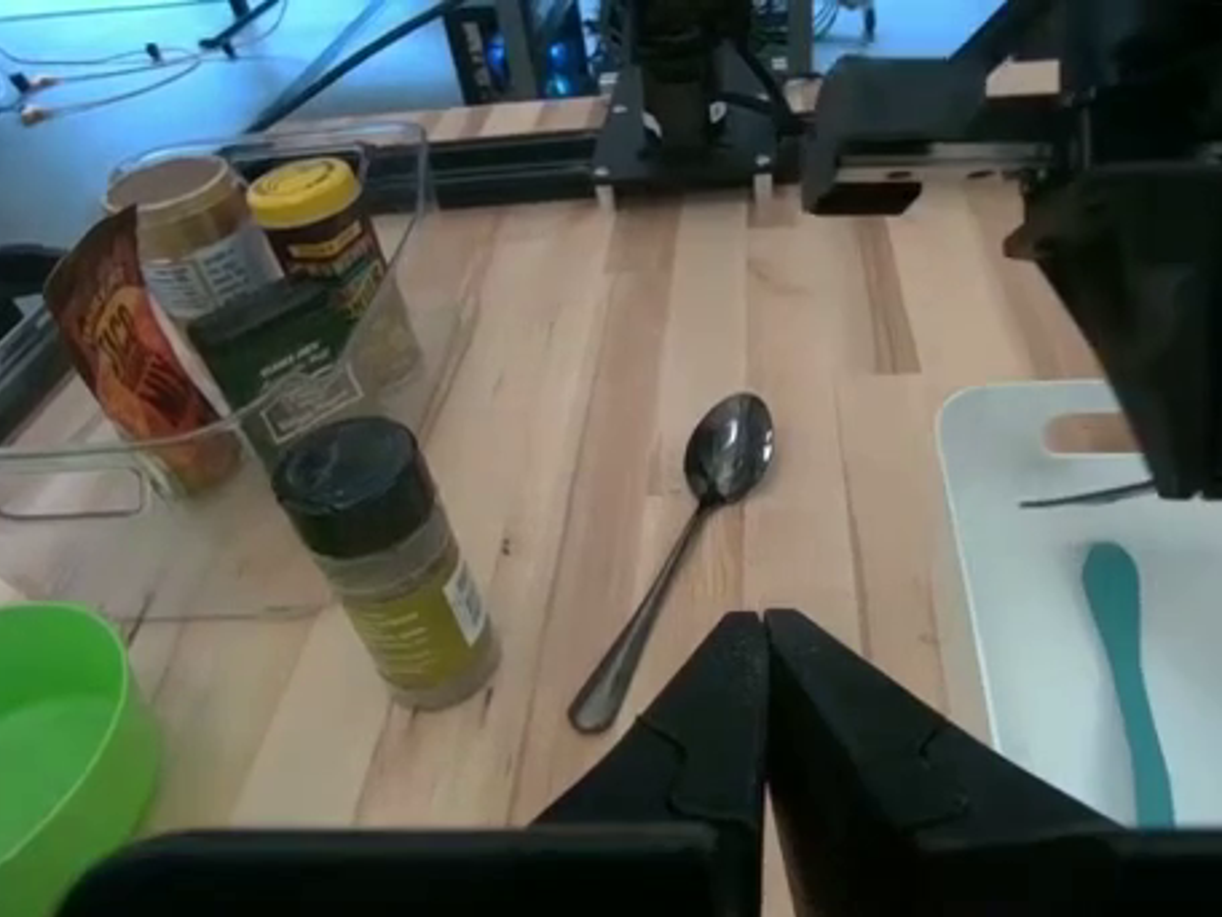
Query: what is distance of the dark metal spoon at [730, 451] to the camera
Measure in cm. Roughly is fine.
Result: ~38 cm.
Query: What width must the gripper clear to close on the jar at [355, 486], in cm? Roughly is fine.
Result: ~4 cm.
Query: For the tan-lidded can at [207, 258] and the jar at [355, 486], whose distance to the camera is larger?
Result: The tan-lidded can.
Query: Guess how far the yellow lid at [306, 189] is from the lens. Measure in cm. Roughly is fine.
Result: ~39 cm.
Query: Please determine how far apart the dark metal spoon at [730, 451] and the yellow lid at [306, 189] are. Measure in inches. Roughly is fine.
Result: ~9 in.
